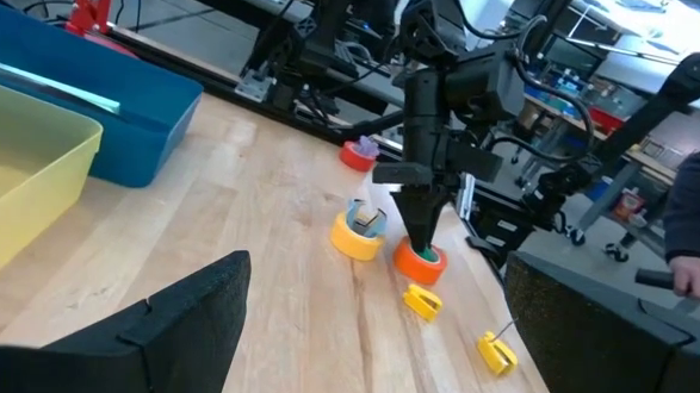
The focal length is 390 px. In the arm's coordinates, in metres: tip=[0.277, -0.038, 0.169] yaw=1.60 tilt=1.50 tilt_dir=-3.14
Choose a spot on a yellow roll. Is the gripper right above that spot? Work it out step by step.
Yellow roll: at (354, 238)
Spot straight below the gripper: below the image
Offset right in the image ≈ 0.069 m
Offset up in the image ≈ 0.278 m
Image right, in the arm's axes = (cos(yaw), sin(yaw)) = (cos(1.60), sin(1.60)) = (-0.029, 1.000)
Image up, in the arm's axes = (-sin(yaw), cos(yaw)) = (-1.000, -0.029)
Move = offset right × image right + offset up × image up = 0.069 × (-0.029, 1.000) + 0.278 × (-1.000, -0.029) = (-0.280, 0.061) m
Target = tip + move = (0.277, -0.038) + (-0.280, 0.061) = (-0.003, 0.023) m
Length of the move = √((-0.280)² + 0.061²) = 0.287 m
Lined up (within 0.02 m)? 0.287 ≥ 0.02, so no
